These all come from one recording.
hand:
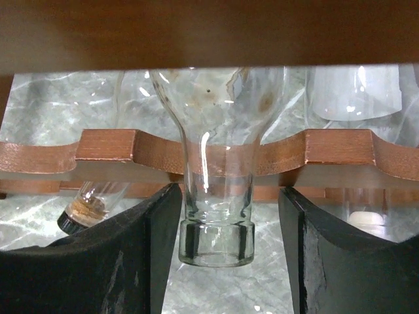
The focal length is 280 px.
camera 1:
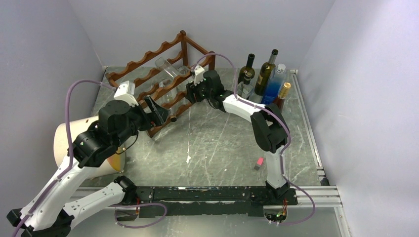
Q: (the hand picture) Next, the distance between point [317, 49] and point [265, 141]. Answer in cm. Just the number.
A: 20.9
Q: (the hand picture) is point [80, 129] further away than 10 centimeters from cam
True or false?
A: True.
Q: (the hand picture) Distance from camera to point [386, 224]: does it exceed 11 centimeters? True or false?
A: True.
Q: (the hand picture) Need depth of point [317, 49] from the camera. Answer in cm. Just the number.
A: 5.8
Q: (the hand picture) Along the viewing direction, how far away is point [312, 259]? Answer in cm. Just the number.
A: 7.9
